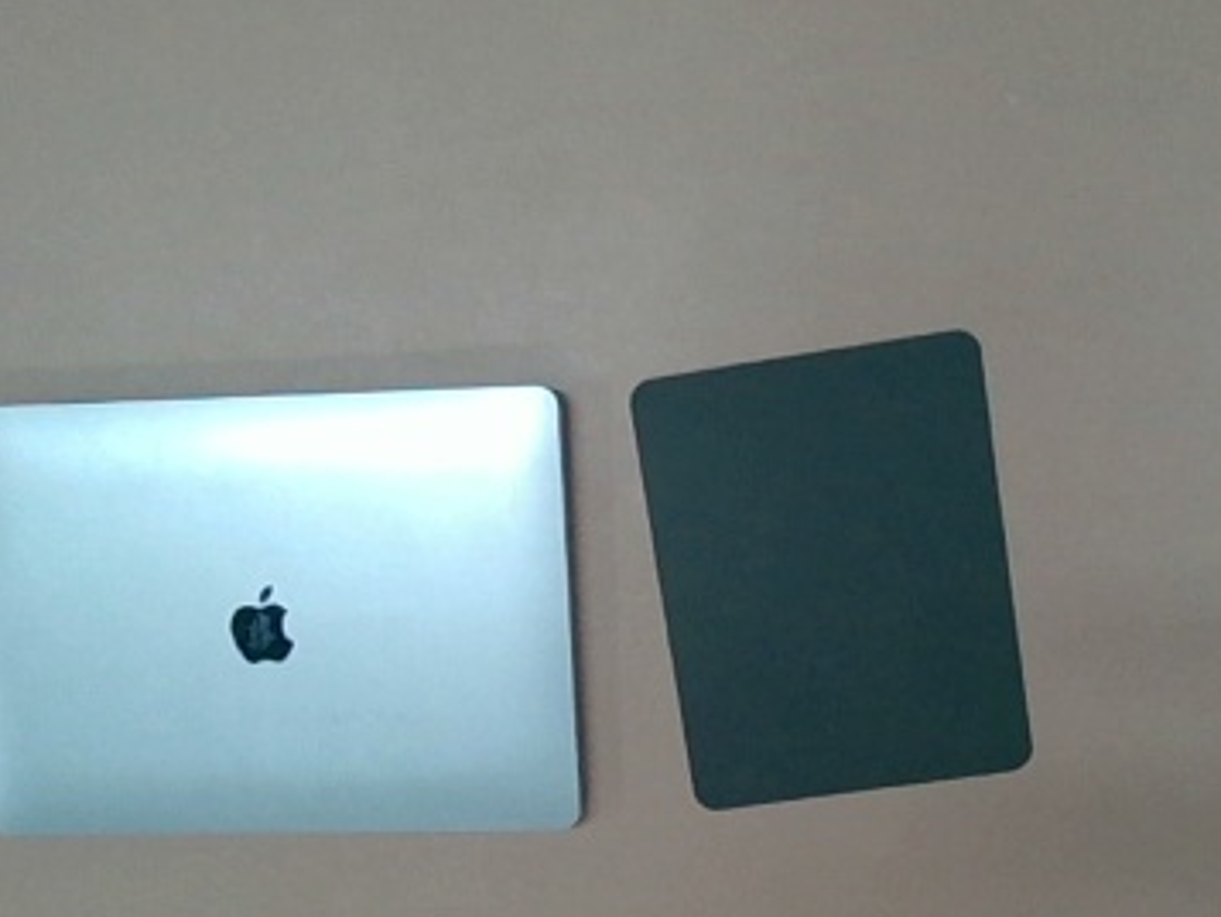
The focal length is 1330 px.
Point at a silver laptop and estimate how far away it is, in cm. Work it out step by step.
Pixel: (271, 614)
Edge pixels: (251, 397), (268, 828)
Size in the image = sqrt((268 - 251)^2 + (828 - 397)^2) = 431 px
Physical size: about 20.9 cm
Depth = focal length * physical size / size in the image = 1330 * 20.9 / 431 = 64.5 cm
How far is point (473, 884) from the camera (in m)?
0.661
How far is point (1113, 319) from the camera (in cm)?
60.7
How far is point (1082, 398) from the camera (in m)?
0.612
